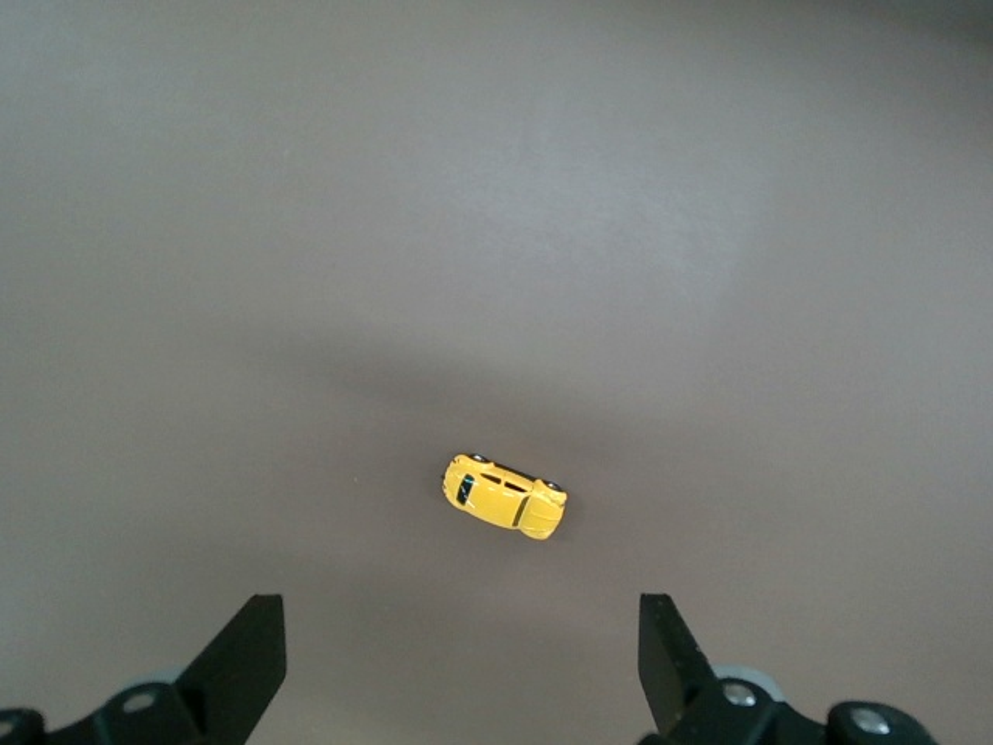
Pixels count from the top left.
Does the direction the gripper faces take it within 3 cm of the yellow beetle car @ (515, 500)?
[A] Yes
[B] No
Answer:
B
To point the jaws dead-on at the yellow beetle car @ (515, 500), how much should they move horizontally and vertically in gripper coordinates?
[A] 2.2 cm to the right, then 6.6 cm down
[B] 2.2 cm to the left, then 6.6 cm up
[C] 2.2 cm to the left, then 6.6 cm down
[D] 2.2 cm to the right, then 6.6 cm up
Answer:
A
